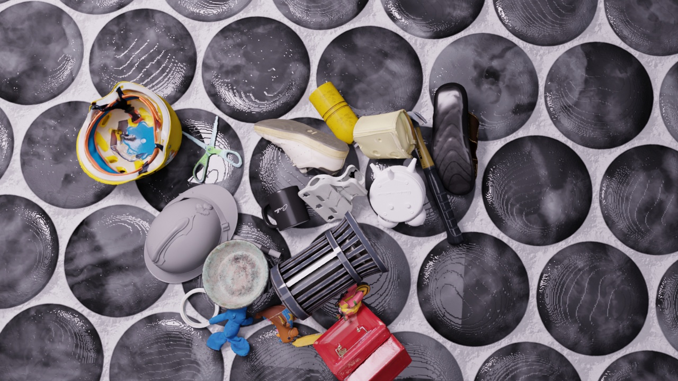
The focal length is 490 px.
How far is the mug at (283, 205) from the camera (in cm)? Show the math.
Edge pixels: (263, 218), (304, 202)
Actual size ≈ 10.6 cm
Size in the image = √((304 - 263)² + (218 - 202)²) = 44 px
Depth = focal length × actual size / size in the image = 490 × 10.6 / 44 = 118.0 cm
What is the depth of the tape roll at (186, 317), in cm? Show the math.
Edge pixels: (184, 295), (209, 325)
Actual size ≈ 9.4 cm
Size in the image = √((209 - 184)² + (325 - 295)²) = 39 px
Depth = focal length × actual size / size in the image = 490 × 9.4 / 39 = 118.1 cm
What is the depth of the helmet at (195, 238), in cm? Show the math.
Edge pixels: (226, 189), (152, 275)
Actual size ≈ 26.0 cm
Size in the image = √((226 - 152)² + (275 - 189)²) = 113 px
Depth = focal length × actual size / size in the image = 490 × 26.0 / 113 = 112.7 cm
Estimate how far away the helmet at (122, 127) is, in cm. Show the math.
Edge pixels: (78, 133), (182, 133)
Actual size ≈ 24.4 cm
Size in the image = 182 - 78 = 104 px
Depth = focal length × actual size / size in the image = 490 × 24.4 / 104 = 115.0 cm
